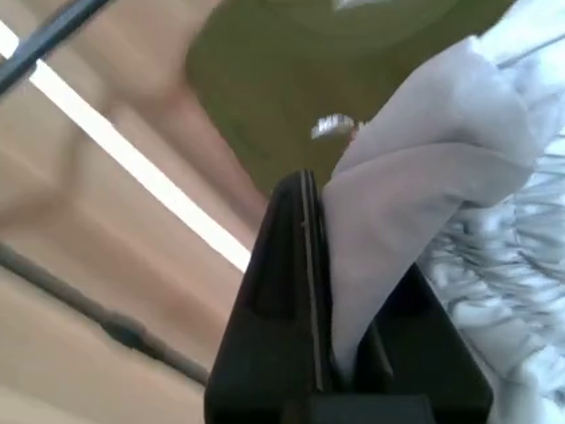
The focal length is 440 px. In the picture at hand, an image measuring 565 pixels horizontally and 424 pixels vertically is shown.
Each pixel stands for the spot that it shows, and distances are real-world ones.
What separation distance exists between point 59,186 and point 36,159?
54 mm

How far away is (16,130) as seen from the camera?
560 mm

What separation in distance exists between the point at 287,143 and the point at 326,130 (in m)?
0.07

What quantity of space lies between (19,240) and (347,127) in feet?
1.59

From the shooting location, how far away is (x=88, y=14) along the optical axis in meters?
0.38

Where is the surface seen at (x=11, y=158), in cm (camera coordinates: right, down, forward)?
(-36.7, -7.2, 58.9)

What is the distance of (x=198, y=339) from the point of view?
88.6 cm

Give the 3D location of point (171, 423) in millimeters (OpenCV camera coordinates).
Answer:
(-240, 456, 944)

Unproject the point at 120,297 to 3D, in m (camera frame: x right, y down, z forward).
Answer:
(-0.276, 0.146, 0.747)

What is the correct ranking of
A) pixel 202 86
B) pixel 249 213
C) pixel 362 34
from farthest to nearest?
pixel 249 213
pixel 202 86
pixel 362 34

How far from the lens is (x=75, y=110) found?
0.56 meters

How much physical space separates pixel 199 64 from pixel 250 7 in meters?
0.12

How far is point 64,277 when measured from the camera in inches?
26.29

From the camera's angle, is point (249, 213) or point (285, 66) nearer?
point (285, 66)

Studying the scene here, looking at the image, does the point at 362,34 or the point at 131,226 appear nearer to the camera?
the point at 362,34

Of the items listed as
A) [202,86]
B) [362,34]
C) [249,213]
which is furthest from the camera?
[249,213]

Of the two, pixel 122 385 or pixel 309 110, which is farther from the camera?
pixel 122 385

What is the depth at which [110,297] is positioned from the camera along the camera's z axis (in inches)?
28.78

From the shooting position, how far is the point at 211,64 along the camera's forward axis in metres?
0.57

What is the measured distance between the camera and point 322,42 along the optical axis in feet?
1.63

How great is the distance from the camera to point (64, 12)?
1.232 ft

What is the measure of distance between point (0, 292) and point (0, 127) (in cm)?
25.7

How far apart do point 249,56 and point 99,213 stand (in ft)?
1.13
